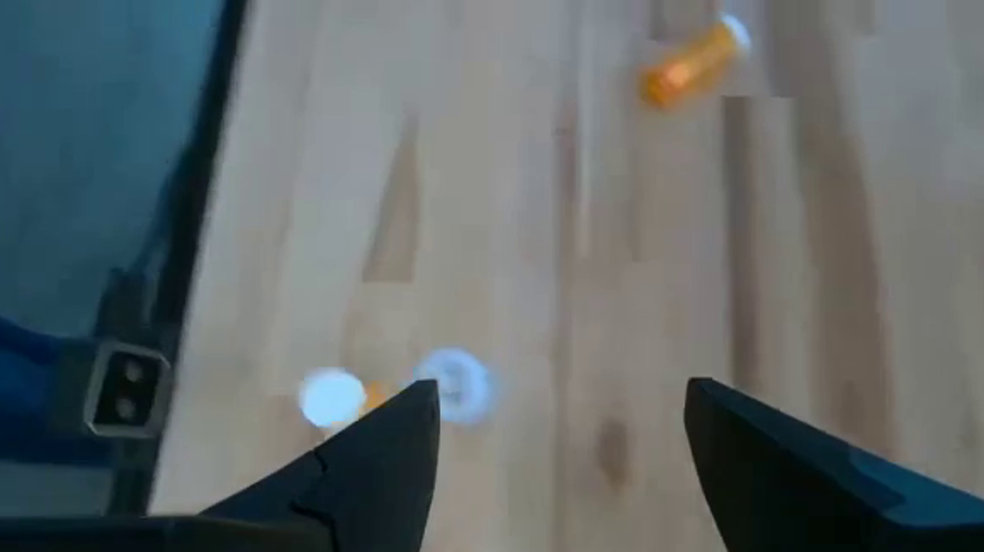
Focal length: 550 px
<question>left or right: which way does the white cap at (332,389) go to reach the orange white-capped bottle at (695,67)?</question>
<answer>right</answer>
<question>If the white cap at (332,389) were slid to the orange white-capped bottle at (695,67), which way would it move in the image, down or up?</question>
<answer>up</answer>
